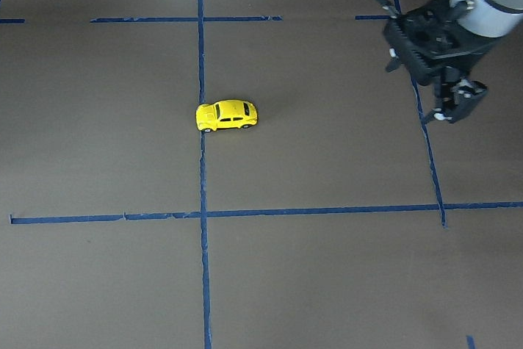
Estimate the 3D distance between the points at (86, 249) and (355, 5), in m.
0.692
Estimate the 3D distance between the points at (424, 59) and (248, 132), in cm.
40.6
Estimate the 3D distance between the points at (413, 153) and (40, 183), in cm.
64.1
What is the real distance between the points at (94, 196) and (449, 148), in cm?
62.3
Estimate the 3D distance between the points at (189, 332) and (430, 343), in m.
0.362
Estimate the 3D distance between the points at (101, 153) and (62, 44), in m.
0.245
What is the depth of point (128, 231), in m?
0.816
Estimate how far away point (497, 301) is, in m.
0.797
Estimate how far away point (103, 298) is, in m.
0.776
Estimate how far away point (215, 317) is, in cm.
76.9
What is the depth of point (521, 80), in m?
0.970
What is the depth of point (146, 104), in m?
0.912
